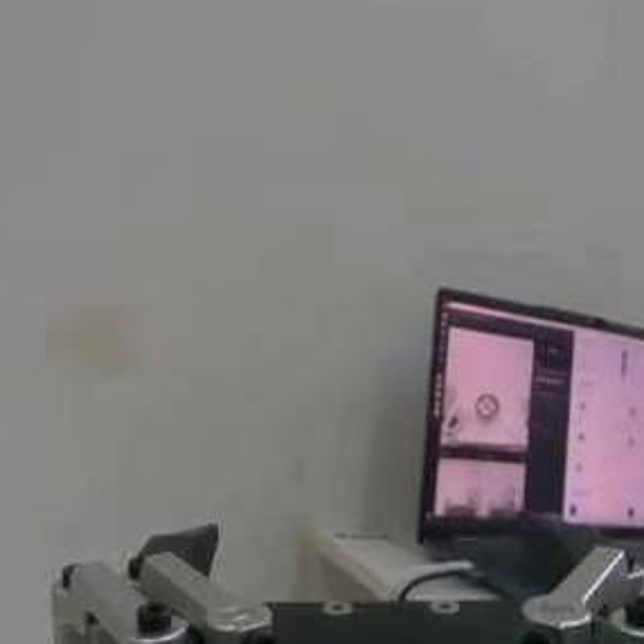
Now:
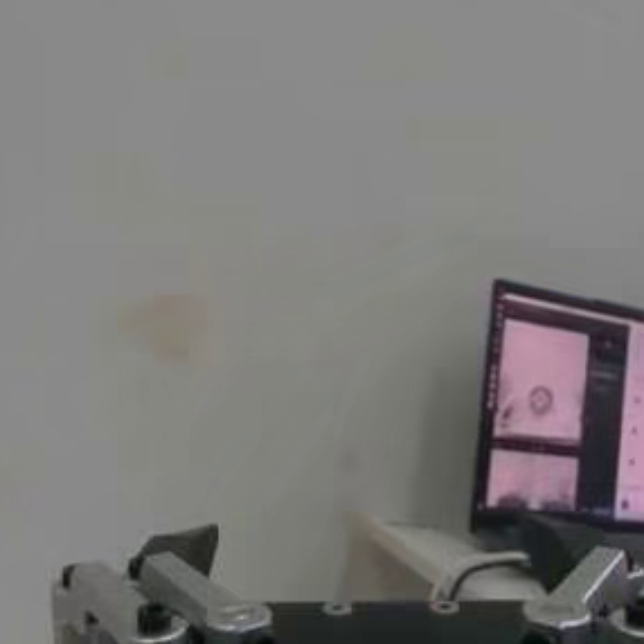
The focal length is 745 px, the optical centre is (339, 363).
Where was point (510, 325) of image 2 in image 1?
[454, 333]
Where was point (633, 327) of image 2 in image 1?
[578, 333]
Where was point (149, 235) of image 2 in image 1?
[85, 247]
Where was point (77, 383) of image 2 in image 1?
[11, 401]
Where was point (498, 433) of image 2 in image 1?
[445, 442]
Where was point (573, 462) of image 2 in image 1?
[520, 469]
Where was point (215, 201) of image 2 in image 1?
[152, 212]
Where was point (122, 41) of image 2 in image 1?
[53, 50]
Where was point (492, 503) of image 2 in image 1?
[439, 512]
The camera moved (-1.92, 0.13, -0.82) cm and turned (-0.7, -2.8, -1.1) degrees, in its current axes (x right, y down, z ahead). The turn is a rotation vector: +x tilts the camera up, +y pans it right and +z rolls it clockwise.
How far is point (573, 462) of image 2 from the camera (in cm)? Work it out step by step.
In image 1: (520, 469)
Lens distortion: small
Without the rotation = (520, 469) rotated by (0.7, 2.8, 1.1) degrees = (557, 465)
Shift in x = 557 - 573 = -16 px
Pixels from centre = 557 - 339 = 218 px
Depth = (focal length * move right - pixels from centre * move ahead) / shift = (745 * (-1.92) - 218 * (-0.82)) / (-16) = (-1430.4 - (-178.76)) / (-16) = -1251.64 / (-16) = 78.2 cm
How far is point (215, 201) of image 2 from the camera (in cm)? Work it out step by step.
In image 1: (152, 212)
Lens distortion: small
Without the rotation = (152, 212) rotated by (0.7, 2.8, 1.1) degrees = (193, 201)
Shift in x = 193 - 215 = -22 px
Pixels from centre = 193 - 339 = -146 px
Depth = (focal length * move right - pixels from centre * move ahead) / shift = (745 * (-1.92) - (-146) * (-0.82)) / (-22) = (-1430.4 - 119.72) / (-22) = -1550.12 / (-22) = 70.5 cm
